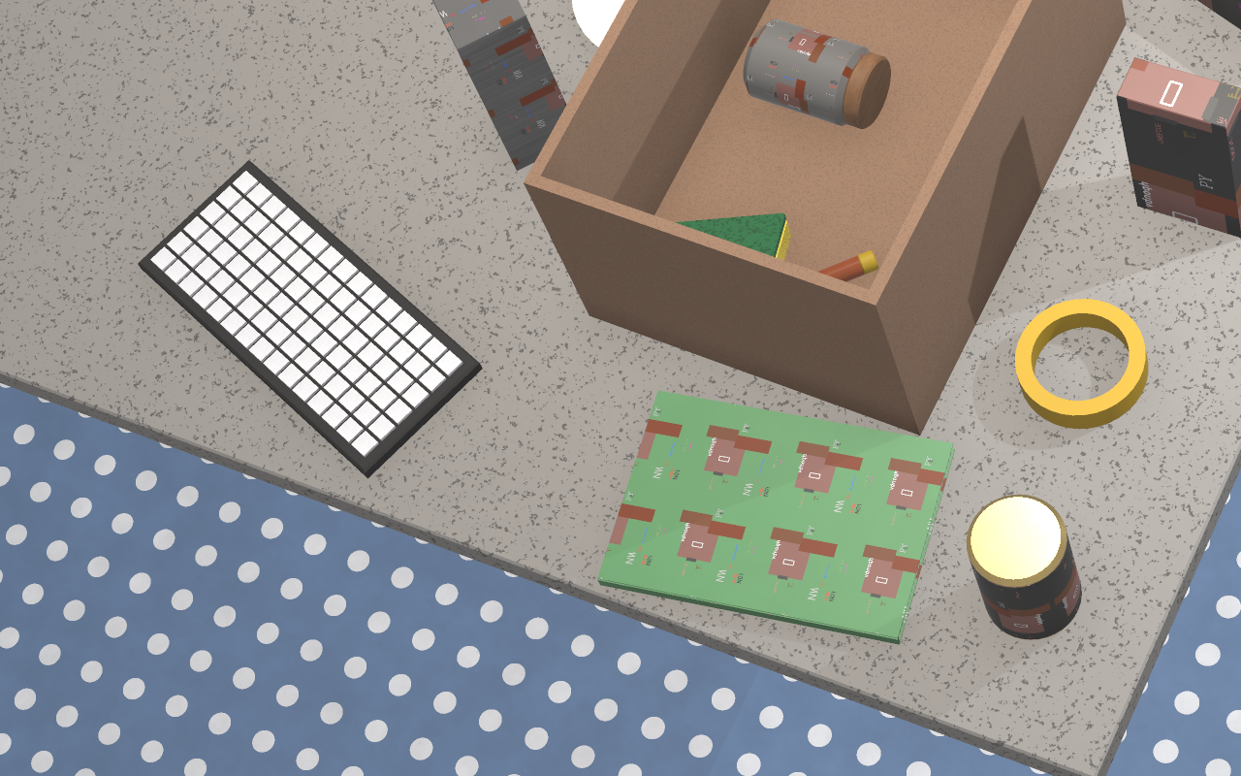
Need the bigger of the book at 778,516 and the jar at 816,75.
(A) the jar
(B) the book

(B)

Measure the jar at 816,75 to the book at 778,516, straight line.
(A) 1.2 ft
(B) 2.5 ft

(A)

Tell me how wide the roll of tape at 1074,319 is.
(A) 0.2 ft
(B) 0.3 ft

(B)

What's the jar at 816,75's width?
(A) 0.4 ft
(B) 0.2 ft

(B)

